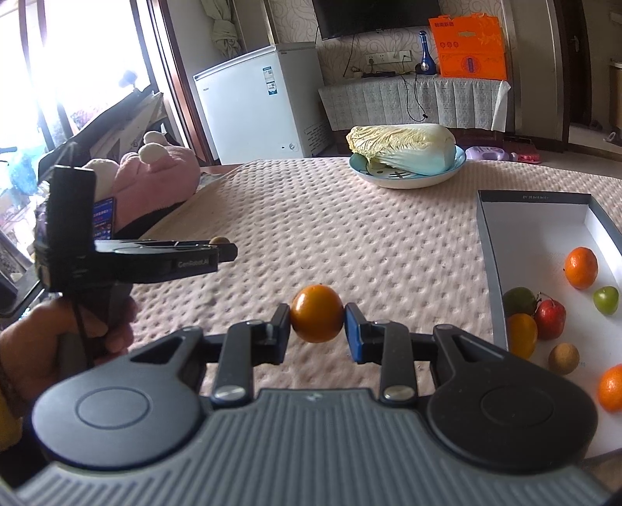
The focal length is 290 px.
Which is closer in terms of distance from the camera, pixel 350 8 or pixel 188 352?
pixel 188 352

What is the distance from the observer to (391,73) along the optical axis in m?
1.81

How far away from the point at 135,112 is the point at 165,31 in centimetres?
131.4

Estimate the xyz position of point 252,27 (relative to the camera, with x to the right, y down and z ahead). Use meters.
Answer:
(-0.573, -1.909, 2.055)

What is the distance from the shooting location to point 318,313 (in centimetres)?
12.5

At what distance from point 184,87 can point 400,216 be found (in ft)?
7.86

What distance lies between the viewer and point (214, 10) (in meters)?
1.87

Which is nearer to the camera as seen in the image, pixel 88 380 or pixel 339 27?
pixel 88 380

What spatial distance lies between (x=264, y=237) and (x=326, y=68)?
216.5 centimetres

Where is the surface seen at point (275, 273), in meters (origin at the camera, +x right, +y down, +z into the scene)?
(-0.048, 0.040, 0.334)

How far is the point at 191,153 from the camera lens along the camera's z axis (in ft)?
1.99

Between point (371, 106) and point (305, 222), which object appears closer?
point (305, 222)

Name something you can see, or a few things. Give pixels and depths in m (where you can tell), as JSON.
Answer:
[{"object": "brown longan", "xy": [564, 358]}, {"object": "grey box", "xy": [491, 249], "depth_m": 0.222}, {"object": "orange fruit", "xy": [317, 318], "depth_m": 0.125}]

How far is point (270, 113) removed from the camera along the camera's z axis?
1.84m

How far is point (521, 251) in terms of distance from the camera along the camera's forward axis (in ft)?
0.84

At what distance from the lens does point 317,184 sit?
51.7 cm

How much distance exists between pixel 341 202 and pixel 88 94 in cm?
234.8

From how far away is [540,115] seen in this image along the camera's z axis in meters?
1.43
